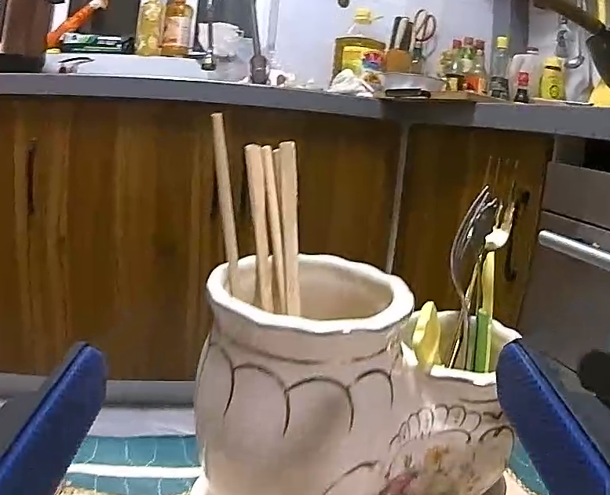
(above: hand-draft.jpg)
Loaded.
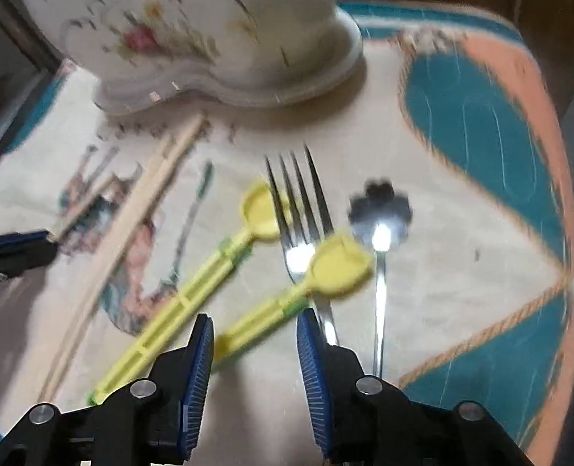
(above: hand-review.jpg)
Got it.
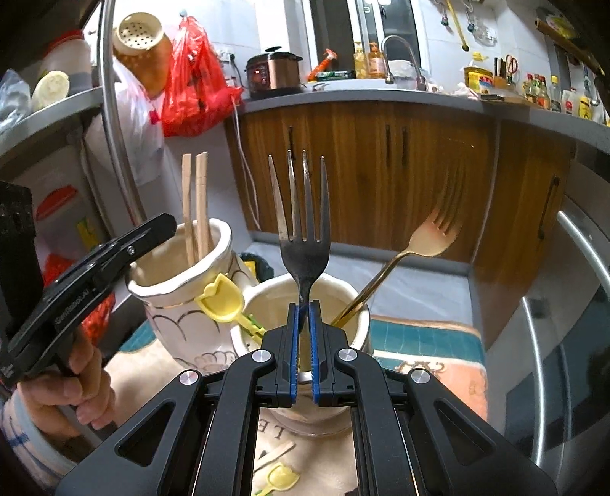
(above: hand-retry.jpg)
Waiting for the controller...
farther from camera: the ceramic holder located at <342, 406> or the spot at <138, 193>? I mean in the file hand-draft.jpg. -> Probably the spot at <138, 193>.
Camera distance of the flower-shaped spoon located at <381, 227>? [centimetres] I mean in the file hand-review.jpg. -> 14.4 cm.
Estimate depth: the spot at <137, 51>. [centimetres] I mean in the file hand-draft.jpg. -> 142.7 cm.
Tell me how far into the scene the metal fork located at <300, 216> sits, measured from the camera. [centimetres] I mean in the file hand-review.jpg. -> Roughly 15.6 cm.
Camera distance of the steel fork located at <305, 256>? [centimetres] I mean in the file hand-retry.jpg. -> Estimated at 13.3 cm.
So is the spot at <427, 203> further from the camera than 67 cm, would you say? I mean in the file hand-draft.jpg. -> Yes
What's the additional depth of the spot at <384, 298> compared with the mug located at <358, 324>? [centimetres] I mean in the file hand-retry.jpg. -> About 82.6 cm.
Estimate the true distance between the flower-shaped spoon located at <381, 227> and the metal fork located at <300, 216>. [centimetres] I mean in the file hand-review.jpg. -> Roughly 3.7 cm in a straight line.
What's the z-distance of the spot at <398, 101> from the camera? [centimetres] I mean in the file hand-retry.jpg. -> Depth: 65.2 cm.
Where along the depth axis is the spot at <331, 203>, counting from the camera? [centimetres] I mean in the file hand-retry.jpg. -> It's roughly 103.9 cm from the lens.
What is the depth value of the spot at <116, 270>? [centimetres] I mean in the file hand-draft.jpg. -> The camera is 101.2 cm from the spot at <116, 270>.
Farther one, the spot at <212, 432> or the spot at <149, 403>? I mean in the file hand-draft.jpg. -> The spot at <149, 403> is the more distant one.
